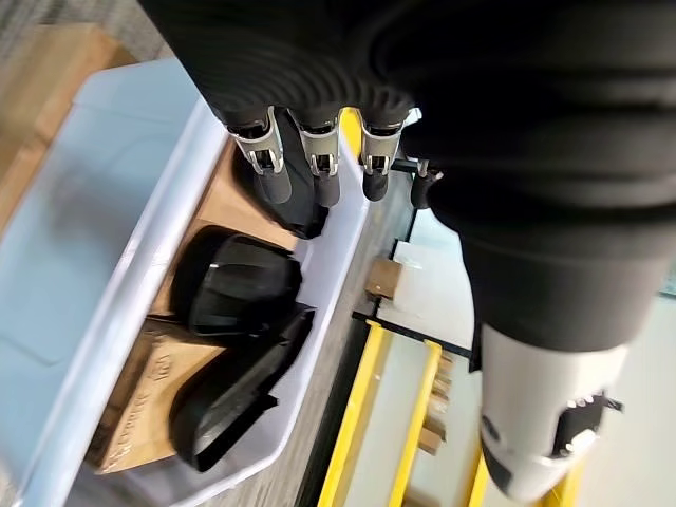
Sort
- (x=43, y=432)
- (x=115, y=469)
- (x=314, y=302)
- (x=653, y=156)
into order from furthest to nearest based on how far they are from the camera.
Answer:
(x=314, y=302), (x=115, y=469), (x=43, y=432), (x=653, y=156)

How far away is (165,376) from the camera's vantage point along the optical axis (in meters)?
0.333

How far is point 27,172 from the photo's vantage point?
1.215 ft

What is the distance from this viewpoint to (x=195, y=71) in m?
0.079

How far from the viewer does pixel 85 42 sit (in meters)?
0.397

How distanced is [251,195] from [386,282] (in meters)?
1.310

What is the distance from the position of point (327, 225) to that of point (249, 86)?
552 mm

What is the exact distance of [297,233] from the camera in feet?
1.777

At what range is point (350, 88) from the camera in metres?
0.076

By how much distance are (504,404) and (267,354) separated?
387mm

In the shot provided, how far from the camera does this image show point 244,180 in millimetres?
396

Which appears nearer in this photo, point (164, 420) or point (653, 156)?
point (653, 156)

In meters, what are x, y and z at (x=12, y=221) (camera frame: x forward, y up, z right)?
(0.356, 0.055, -0.361)

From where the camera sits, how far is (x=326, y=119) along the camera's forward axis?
12.6 cm

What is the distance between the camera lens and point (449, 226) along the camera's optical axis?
0.217 ft

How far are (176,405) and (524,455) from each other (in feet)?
1.210

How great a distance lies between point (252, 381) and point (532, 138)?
449 millimetres

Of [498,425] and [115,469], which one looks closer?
[498,425]

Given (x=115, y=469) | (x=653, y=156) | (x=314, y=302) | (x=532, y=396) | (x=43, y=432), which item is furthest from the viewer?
(x=314, y=302)

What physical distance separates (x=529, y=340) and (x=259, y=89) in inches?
3.24

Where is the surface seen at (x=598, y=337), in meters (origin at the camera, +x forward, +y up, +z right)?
(0.058, -0.011, 0.044)

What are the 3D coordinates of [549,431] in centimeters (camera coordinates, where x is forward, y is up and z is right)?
(7.1, -3.4, 4.4)

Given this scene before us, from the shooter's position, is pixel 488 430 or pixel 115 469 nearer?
pixel 488 430
